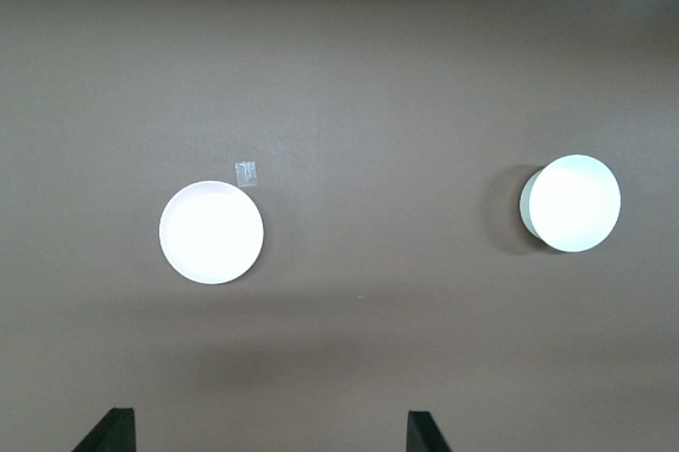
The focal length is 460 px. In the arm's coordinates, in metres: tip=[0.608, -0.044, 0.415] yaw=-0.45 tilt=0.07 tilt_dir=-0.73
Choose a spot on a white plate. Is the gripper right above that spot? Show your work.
White plate: at (212, 232)
Going straight down, the gripper lands at: (273, 260)
Gap right in the picture ≈ -0.074 m
Gap up in the picture ≈ 0.036 m
Picture right, in the arm's axes = (cos(yaw), sin(yaw)) = (cos(-0.45), sin(-0.45)) = (0.900, -0.435)
Picture up, in the arm's axes = (-sin(yaw), cos(yaw)) = (0.435, 0.900)
Move = gap right · picture right + gap up · picture up = -0.074 · (0.900, -0.435) + 0.036 · (0.435, 0.900) = (-0.051, 0.065) m
Target = tip + move = (0.608, -0.044) + (-0.051, 0.065) = (0.557, 0.021) m
Distance to move = √((-0.051)² + 0.065²) = 0.083 m
Lined up (within 0.02 m)? 0.083 ≥ 0.02, so no
